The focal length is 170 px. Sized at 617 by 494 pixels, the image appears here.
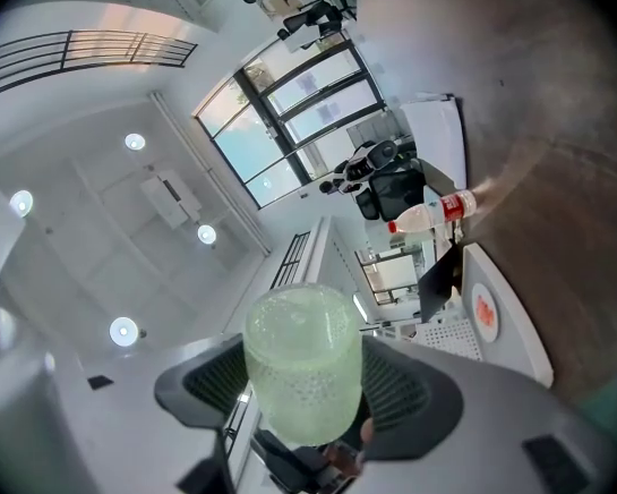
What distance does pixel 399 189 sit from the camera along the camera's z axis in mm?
1385

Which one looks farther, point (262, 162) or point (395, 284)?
point (395, 284)

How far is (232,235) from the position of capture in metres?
5.372

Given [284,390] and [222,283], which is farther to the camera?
[222,283]

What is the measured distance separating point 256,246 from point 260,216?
39.17 inches

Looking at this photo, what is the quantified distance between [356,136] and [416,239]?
2665 millimetres

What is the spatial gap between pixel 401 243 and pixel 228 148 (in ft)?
16.913

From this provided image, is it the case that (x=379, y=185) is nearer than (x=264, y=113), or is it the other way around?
(x=379, y=185)

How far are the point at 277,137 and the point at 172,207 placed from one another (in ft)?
10.069

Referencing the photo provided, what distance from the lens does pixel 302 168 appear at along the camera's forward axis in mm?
4096

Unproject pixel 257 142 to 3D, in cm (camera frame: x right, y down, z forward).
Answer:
(-129.3, -268.6, 388.8)

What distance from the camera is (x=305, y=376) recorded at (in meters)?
0.079

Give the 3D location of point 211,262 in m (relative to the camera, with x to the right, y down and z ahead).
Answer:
(-2.825, 0.435, 4.539)

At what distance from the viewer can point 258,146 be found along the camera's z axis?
395.3 centimetres

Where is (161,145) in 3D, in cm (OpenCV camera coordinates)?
(-393.6, -275.7, 334.2)

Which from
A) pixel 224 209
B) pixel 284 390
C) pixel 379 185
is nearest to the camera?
pixel 284 390

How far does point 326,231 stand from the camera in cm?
397.3

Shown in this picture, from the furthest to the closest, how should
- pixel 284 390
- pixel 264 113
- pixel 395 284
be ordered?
pixel 395 284, pixel 264 113, pixel 284 390

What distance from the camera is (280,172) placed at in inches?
168.61

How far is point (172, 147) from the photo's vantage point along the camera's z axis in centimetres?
353.4

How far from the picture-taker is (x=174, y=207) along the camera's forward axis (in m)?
3.453

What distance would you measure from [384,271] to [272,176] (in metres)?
4.447

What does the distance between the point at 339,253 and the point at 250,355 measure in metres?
4.838
